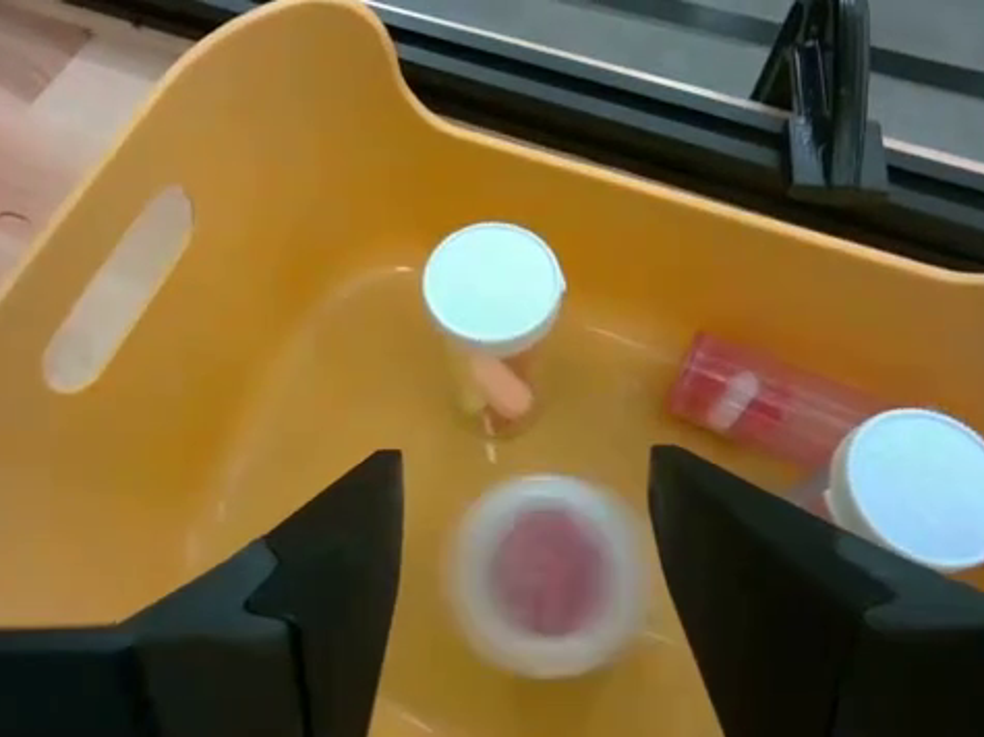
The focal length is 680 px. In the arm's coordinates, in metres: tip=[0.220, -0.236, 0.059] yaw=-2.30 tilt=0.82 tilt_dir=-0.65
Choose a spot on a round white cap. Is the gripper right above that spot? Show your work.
Round white cap: pixel (537, 655)
Going straight down, the gripper lands at: (543, 552)
Offset right in the image ≈ -0.002 m
Offset up in the image ≈ -0.022 m
Image right, in the arm's axes = (cos(yaw), sin(yaw)) = (cos(-2.30), sin(-2.30)) = (-0.666, -0.746)
Image up, in the arm's axes = (-sin(yaw), cos(yaw)) = (0.746, -0.666)
Move = offset right × image right + offset up × image up = -0.002 × (-0.666, -0.746) + (-0.022) × (0.746, -0.666) = (-0.015, 0.016) m
Goal = tip + move = (0.220, -0.236) + (-0.015, 0.016) = (0.205, -0.220) m
Length of the move = √((-0.015)² + 0.016²) = 0.022 m
Lined up (within 0.02 m)? 0.022 ≥ 0.02, so no
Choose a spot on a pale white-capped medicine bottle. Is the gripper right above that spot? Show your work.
Pale white-capped medicine bottle: pixel (492, 278)
Going straight down, the gripper lands at: (543, 552)
Offset right in the image ≈ -0.008 m
Offset up in the image ≈ 0.041 m
Image right, in the arm's axes = (cos(yaw), sin(yaw)) = (cos(-2.30), sin(-2.30)) = (-0.666, -0.746)
Image up, in the arm's axes = (-sin(yaw), cos(yaw)) = (0.746, -0.666)
Move = offset right × image right + offset up × image up = -0.008 × (-0.666, -0.746) + 0.041 × (0.746, -0.666) = (0.036, -0.021) m
Goal = tip + move = (0.220, -0.236) + (0.036, -0.021) = (0.256, -0.257) m
Length of the move = √(0.036² + (-0.021)²) = 0.042 m
Lined up (within 0.02 m)? 0.042 ≥ 0.02, so no
